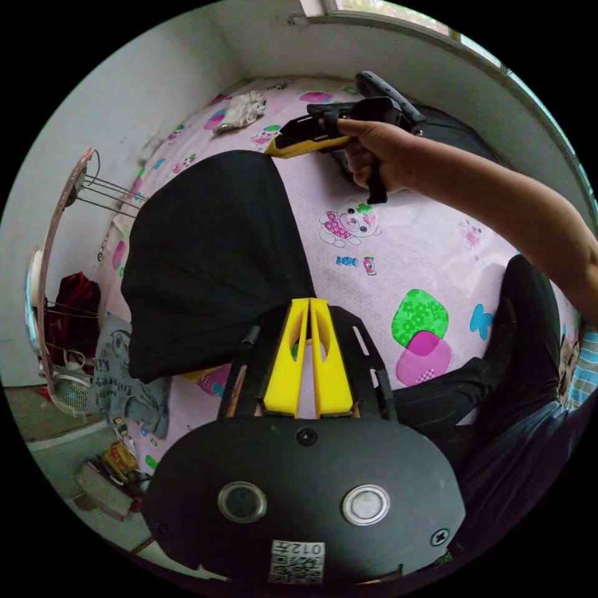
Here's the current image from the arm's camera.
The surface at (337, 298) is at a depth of 14.9 inches.
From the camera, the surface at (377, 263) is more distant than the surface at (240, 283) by 7.9 inches.
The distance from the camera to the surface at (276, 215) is 7.3 inches.
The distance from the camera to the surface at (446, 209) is 13.5 inches.
